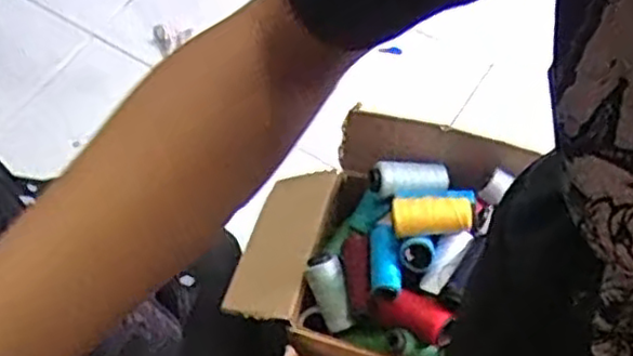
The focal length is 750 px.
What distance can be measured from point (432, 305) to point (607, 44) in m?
0.73

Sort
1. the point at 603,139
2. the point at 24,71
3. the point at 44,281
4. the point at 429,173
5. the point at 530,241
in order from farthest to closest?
the point at 24,71
the point at 429,173
the point at 530,241
the point at 603,139
the point at 44,281

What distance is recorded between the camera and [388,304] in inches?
39.33

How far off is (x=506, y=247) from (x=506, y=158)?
606 millimetres

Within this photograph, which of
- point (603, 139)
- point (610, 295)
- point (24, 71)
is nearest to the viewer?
point (603, 139)

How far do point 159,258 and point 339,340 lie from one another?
771 millimetres

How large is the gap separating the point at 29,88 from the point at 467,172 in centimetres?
97.2

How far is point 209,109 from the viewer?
32.1cm

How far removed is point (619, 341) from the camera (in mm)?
410

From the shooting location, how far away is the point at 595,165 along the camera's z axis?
32.6 cm

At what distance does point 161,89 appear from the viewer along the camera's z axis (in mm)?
329

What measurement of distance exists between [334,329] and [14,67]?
94.1cm

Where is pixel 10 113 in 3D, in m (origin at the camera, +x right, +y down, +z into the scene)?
(-0.634, -0.134, 1.558)

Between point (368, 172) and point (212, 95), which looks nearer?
point (212, 95)

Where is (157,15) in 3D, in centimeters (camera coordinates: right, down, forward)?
(-36.7, -37.4, 173.1)

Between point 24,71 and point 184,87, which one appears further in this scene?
point 24,71

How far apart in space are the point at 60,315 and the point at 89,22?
149.4 centimetres

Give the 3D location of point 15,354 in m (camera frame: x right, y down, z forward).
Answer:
(-0.107, 0.063, 0.266)

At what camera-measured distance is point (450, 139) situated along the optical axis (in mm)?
1080

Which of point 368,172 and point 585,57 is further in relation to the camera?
point 368,172

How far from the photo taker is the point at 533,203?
1.544 feet

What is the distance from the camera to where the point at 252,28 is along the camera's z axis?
340 mm

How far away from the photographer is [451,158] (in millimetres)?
1096
